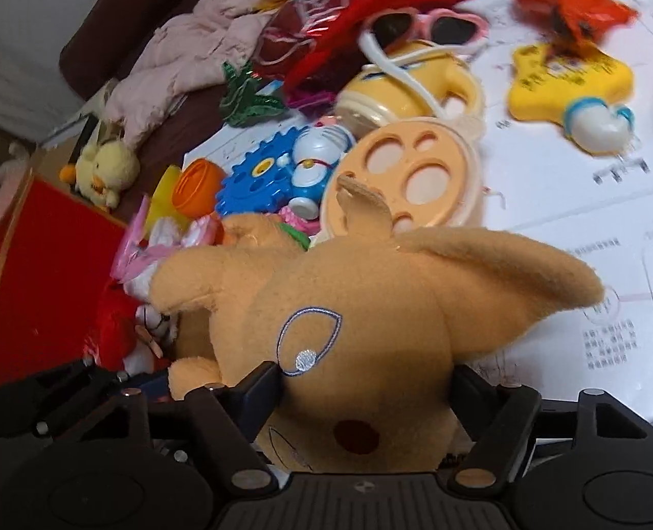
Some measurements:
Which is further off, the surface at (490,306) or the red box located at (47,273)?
the red box located at (47,273)

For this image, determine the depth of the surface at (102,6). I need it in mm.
843 mm

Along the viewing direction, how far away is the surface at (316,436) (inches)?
4.9 in

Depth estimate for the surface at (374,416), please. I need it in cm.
12.2 cm

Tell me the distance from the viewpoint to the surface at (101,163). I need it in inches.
25.8 in

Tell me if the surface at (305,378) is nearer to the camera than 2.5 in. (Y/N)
N

